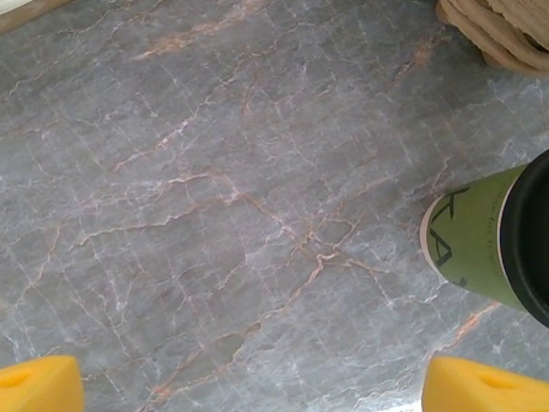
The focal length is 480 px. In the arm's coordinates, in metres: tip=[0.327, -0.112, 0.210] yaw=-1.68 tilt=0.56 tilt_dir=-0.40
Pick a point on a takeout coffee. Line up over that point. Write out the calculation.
Takeout coffee: pixel (528, 236)
Where the gripper would land: (196, 287)
Error right in the picture ~ 0.132 m
Error up in the picture ~ 0.027 m
Picture right, in the arm's axes = (cos(yaw), sin(yaw)) = (cos(-1.68), sin(-1.68)) = (-0.109, -0.994)
Picture up, in the arm's axes = (-sin(yaw), cos(yaw)) = (0.994, -0.109)
Move = error right * picture right + error up * picture up = 0.132 * (-0.109, -0.994) + 0.027 * (0.994, -0.109) = (0.012, -0.134) m
Target = tip + move = (0.327, -0.112) + (0.012, -0.134) = (0.339, -0.246) m
Distance to move = sqrt(0.012**2 + (-0.134)**2) = 0.135 m
Already lined up (within 0.02 m)? 0.135 >= 0.02, so no
